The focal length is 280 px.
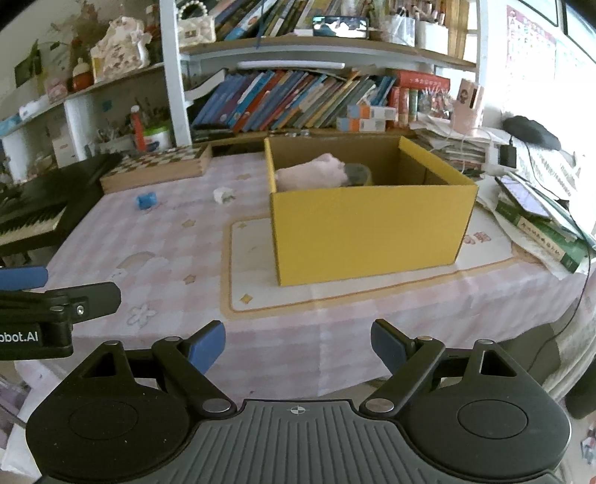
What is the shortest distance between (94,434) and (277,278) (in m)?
0.274

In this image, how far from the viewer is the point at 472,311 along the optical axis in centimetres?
31.6

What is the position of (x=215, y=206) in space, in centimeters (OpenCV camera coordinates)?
(-15.1, -9.1, 47.7)

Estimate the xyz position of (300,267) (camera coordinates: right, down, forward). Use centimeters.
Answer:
(0.1, 1.1, 30.0)

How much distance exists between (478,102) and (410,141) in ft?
1.396

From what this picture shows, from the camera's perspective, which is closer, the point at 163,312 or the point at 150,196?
the point at 163,312

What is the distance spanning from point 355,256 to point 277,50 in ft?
2.287

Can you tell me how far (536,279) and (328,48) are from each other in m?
0.793

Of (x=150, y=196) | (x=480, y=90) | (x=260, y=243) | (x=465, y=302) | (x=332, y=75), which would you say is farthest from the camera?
(x=332, y=75)

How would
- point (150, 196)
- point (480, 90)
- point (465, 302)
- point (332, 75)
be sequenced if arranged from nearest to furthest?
point (465, 302) < point (150, 196) < point (480, 90) < point (332, 75)

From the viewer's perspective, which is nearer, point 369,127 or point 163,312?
point 163,312

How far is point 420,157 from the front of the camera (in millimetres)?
375

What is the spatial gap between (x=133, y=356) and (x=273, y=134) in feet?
2.259

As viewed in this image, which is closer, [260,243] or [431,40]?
[260,243]

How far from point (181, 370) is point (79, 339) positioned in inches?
12.06

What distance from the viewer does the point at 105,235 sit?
0.421m

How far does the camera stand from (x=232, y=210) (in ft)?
1.527

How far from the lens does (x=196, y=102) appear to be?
2.283 feet

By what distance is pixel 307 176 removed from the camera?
1.169 ft

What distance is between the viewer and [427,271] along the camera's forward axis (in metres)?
0.327

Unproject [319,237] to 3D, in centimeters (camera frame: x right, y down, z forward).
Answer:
(2.0, -2.0, 27.8)

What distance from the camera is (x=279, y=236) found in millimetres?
271

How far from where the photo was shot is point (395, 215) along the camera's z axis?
10.79 inches
